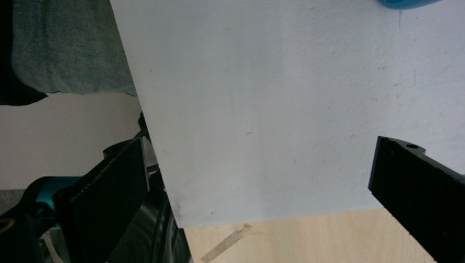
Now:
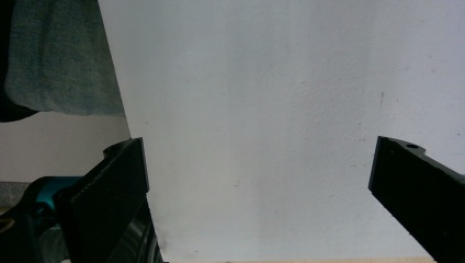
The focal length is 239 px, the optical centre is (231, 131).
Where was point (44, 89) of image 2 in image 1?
[50, 63]
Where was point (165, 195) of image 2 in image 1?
[176, 152]
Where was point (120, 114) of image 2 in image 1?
[126, 88]
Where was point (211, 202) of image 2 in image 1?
[224, 155]
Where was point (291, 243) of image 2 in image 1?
[312, 196]
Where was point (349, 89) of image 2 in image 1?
[360, 13]
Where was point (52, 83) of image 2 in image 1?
[57, 56]
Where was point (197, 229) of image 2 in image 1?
[212, 188]
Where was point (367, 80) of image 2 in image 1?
out of view
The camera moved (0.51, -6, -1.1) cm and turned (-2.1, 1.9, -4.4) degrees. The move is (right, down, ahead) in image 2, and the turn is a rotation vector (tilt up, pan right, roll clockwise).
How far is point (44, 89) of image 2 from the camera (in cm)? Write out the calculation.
Same point in image 1: (50, 63)
Lens distortion: small
With the camera's turn undone = (50, 63) rotated by (2.1, -1.9, 4.4) degrees = (41, 37)
Parallax in y = 37 - 89 = -52 px
Pixels from centre = 37 - 131 = -94 px
Depth = (focal length * move down - pixels from centre * move ahead) / parallax = (239 * (-6) - (-94) * (-1.1)) / (-52) = (-1434 - 103.4) / (-52) = -1537.4 / (-52) = 29.6 cm
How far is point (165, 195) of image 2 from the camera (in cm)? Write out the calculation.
Same point in image 1: (176, 152)
Lens distortion: small
With the camera's turn undone = (176, 152) rotated by (2.1, -1.9, 4.4) degrees = (167, 139)
Parallax in y = 139 - 195 = -56 px
Pixels from centre = 139 - 131 = 8 px
Depth = (focal length * move down - pixels from centre * move ahead) / parallax = (239 * (-6) - 8 * (-1.1)) / (-56) = (-1434 - (-8.8)) / (-56) = -1425.2 / (-56) = 25.4 cm
